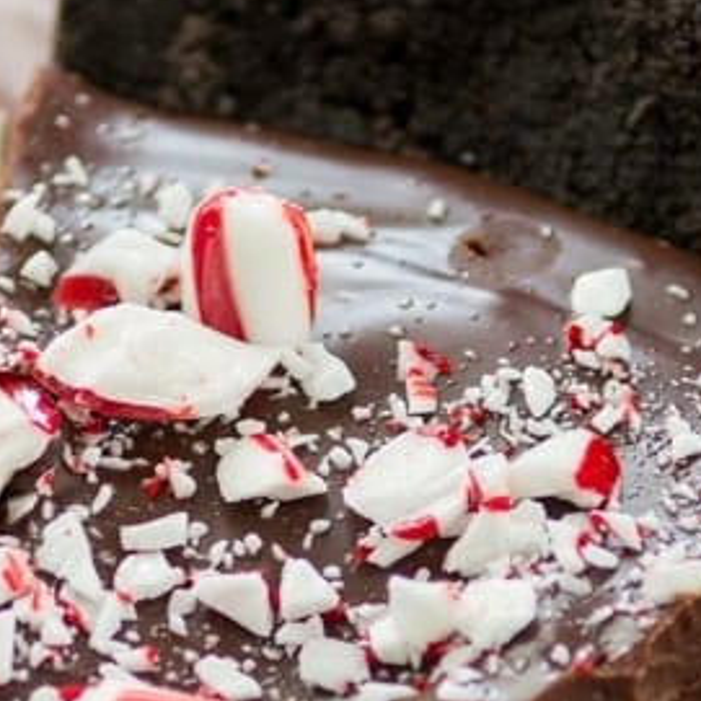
3D distance between the spot at pixel column 650, row 441 and the spot at pixel column 404, row 585 ... 2.5 centimetres
d(the red and white candy cane piece seen at column 153, row 366, the slice of chocolate pie seen at column 441, row 500) ... 2.6 centimetres
the spot at pixel column 78, row 45 / the spot at pixel column 296, row 560 distance ... 6.6 centimetres
nearer the camera, the spot at pixel column 404, row 585 or the spot at pixel column 78, row 45 ... The spot at pixel column 404, row 585
